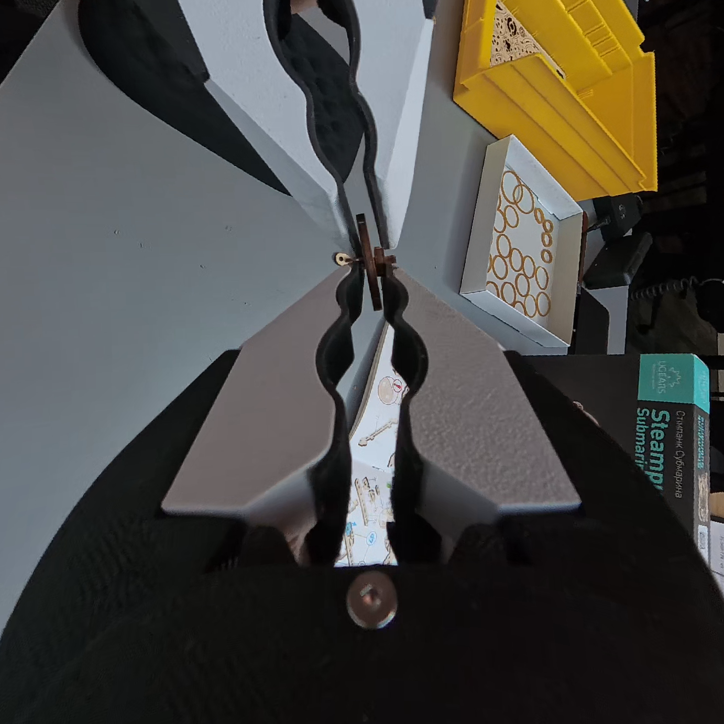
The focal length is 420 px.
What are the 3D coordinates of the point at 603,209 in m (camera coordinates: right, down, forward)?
(0.368, -0.235, 0.601)

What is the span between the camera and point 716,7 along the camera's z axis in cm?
169.7

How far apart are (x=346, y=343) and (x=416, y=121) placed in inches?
2.71

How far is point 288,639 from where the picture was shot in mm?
52

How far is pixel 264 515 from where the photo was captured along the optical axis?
69mm

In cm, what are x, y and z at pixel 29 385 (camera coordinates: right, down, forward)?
(-16.2, 0.9, 21.7)

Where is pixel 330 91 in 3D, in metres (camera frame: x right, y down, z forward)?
(-0.024, -0.205, 0.293)

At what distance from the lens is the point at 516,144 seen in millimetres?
427

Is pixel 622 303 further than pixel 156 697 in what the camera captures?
Yes

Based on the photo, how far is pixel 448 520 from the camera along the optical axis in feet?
0.24

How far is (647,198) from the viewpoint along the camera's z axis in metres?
2.35

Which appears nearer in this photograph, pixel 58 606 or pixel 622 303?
pixel 58 606

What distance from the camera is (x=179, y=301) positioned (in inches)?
10.07

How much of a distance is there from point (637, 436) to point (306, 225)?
0.32 metres

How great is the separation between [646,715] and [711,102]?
253.6cm

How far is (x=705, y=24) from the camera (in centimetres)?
170.6

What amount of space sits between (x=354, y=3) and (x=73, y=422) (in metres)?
0.23

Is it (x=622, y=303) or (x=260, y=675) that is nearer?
(x=260, y=675)

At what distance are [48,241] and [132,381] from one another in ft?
0.27

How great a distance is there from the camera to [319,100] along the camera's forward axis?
11.36 inches

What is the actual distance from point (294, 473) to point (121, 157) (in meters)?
0.25
